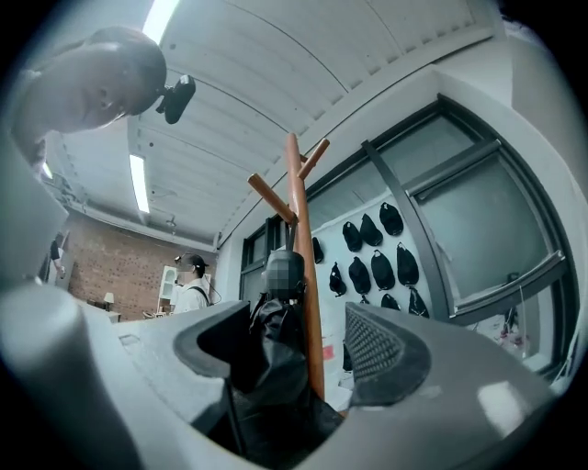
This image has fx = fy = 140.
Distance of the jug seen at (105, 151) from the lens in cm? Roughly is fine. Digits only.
jug not visible
Give me the range from the camera to the point at (370, 213). I need it in cm. Roughly is fine. Digits only.
103
